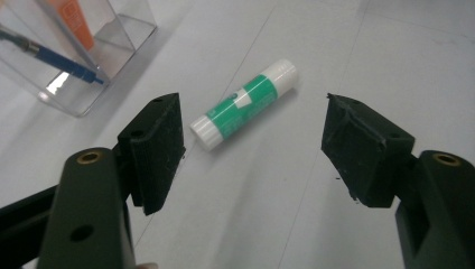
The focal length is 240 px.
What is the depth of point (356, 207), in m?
0.167
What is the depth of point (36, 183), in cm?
18.9
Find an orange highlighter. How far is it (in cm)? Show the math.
Location: (76, 24)
Edge pixels: (67, 26), (82, 14)
Size in pixels = sqrt((82 - 67)^2 + (26 - 14)^2) = 19 px
Physical size: about 1.4 cm
Depth = focal length * physical size / size in pixels = 240 * 1.4 / 19 = 17.7 cm
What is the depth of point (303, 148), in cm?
18.9
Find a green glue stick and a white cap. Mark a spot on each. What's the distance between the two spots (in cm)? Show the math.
Green glue stick: pixel (227, 116), depth: about 17.9 cm
White cap: pixel (203, 127), depth: about 17.5 cm
Gap across the image: about 1.9 cm
Depth gap = 17.9 - 17.5 = 0.4 cm
Distance = sqrt(gap across the image^2 + depth gap^2) = sqrt(1.9^2 + 0.4^2) = 1.9 cm
